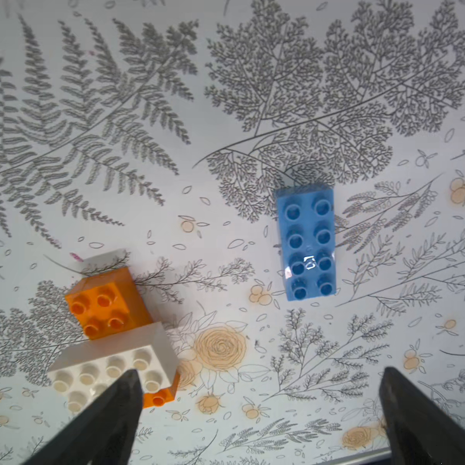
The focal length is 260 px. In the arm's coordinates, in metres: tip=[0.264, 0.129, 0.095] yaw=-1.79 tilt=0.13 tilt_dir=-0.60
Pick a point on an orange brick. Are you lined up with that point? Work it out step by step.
Orange brick: pixel (105, 302)
Where the gripper would land: (253, 268)
Gap right in the image ~ -0.088 m
Gap up in the image ~ -0.007 m
Image right, in the arm's axes = (cos(yaw), sin(yaw)) = (cos(-1.79), sin(-1.79)) = (-0.217, -0.976)
Image up, in the arm's axes = (-sin(yaw), cos(yaw)) = (0.976, -0.217)
Move = gap right * image right + gap up * image up = -0.088 * (-0.217, -0.976) + (-0.007) * (0.976, -0.217) = (0.012, 0.087) m
Target = tip + move = (0.264, 0.129) + (0.012, 0.087) = (0.276, 0.216) m
Distance to move = sqrt(0.012**2 + 0.087**2) = 0.088 m
Lined up (within 0.02 m)? 0.088 >= 0.02, so no
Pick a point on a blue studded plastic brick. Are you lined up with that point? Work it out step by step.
Blue studded plastic brick: pixel (304, 204)
Where the gripper would land: (253, 268)
Gap right in the image ~ 0.028 m
Gap up in the image ~ 0.046 m
Image right, in the arm's axes = (cos(yaw), sin(yaw)) = (cos(-1.79), sin(-1.79)) = (-0.217, -0.976)
Image up, in the arm's axes = (-sin(yaw), cos(yaw)) = (0.976, -0.217)
Move = gap right * image right + gap up * image up = 0.028 * (-0.217, -0.976) + 0.046 * (0.976, -0.217) = (0.039, -0.037) m
Target = tip + move = (0.264, 0.129) + (0.039, -0.037) = (0.303, 0.092) m
Distance to move = sqrt(0.039**2 + (-0.037)**2) = 0.054 m
Lined up (within 0.02 m)? 0.054 >= 0.02, so no
